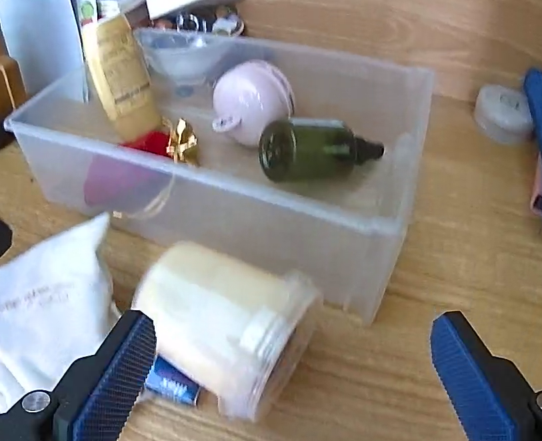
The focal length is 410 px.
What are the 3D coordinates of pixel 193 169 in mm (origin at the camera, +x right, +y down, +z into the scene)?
(-37, -24, 190)

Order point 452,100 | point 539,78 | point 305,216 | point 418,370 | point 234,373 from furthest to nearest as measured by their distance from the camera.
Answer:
point 452,100, point 539,78, point 418,370, point 305,216, point 234,373

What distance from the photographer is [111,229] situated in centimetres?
26.5

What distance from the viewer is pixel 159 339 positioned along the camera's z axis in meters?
0.152

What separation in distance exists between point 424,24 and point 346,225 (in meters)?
0.284

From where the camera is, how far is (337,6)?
0.364m

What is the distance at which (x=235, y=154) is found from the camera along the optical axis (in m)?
0.316

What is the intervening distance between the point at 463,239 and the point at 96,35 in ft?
0.989

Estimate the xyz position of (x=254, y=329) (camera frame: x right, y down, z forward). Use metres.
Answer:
(-0.006, 0.039, 0.144)

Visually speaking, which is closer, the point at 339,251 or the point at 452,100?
the point at 339,251

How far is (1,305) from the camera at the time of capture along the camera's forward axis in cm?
17.8

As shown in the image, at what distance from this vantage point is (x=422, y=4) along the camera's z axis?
331mm

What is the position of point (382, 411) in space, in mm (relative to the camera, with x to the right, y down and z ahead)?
(54, 94, 182)

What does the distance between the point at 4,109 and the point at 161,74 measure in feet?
0.516

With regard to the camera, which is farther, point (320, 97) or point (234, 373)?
point (320, 97)

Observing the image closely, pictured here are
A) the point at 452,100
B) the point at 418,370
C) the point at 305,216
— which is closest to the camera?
the point at 305,216

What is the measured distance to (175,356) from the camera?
150mm

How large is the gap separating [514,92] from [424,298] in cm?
25.4

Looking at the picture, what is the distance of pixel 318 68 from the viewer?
0.290 m

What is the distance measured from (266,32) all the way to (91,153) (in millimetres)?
273

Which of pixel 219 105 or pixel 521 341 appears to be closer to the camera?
pixel 521 341

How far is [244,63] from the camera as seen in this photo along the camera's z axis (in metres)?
0.288

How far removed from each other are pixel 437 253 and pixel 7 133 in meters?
0.383
